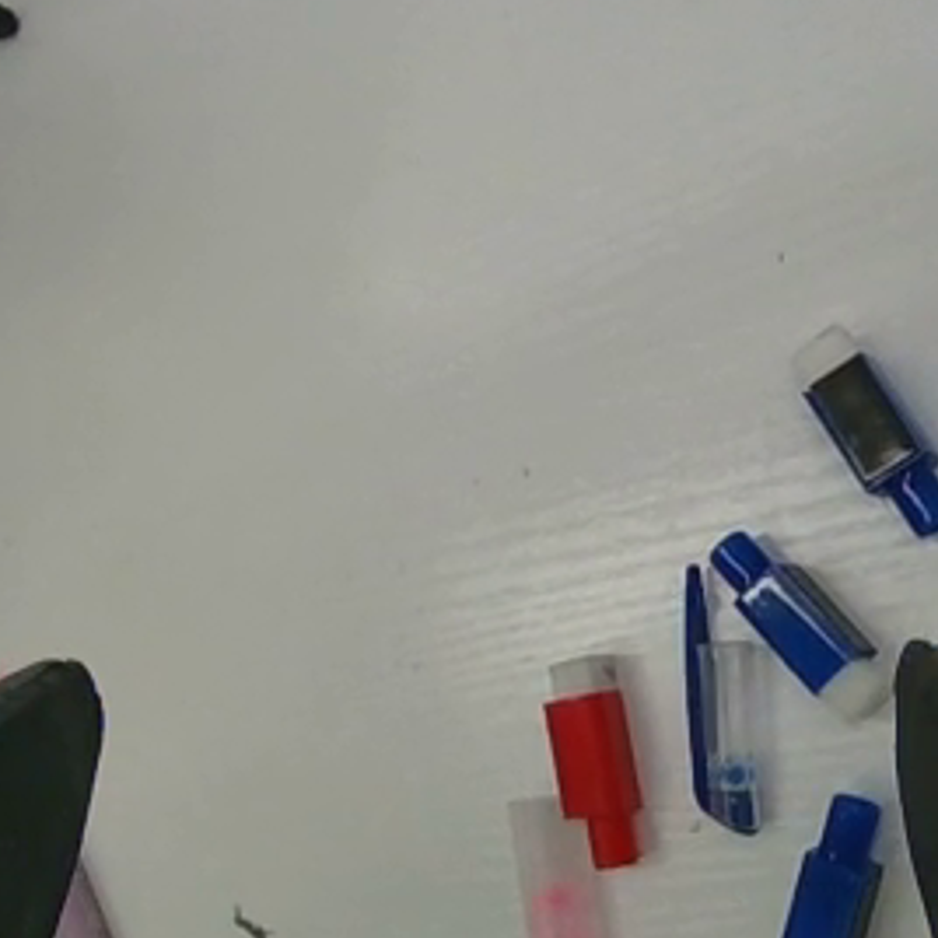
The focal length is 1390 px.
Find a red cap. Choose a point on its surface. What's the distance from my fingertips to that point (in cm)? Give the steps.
Where the fingertips would meet: at (489, 693), depth ≈ 14.9 cm
Red cap: at (589, 740), depth ≈ 26.3 cm
Ahead = object depth - fingertip depth = 26.3 - 14.9 = 11.4 cm
Right of the fingertips ≈ 1.5 cm
Down from the fingertips ≈ 2.4 cm
Straight-line distance = √(ahead² + right² + down²) = √(11.4² + 1.5² + 2.4²) = 11.7 cm
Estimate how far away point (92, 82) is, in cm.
35.9
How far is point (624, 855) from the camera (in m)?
0.262
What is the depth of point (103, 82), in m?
0.357
